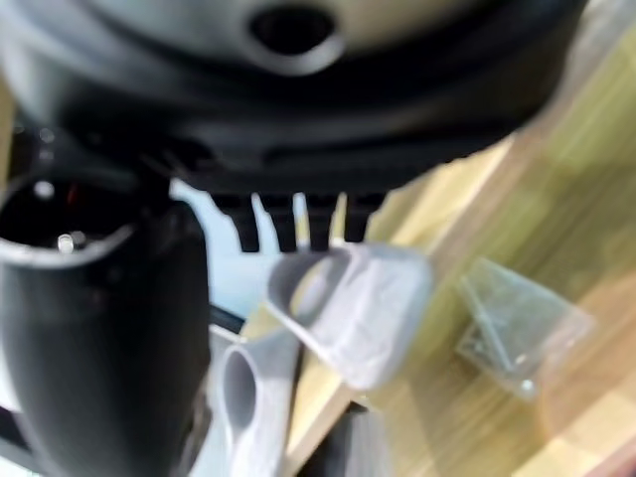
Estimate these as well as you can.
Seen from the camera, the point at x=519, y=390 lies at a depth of 26.2cm.
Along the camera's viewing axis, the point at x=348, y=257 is 20.4cm out.
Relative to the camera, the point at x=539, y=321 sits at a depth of 26.7cm.
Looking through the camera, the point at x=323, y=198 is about 10.4cm away.
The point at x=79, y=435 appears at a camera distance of 6.8cm.
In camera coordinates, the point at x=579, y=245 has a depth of 26.1cm.
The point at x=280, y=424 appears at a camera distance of 24.2cm.
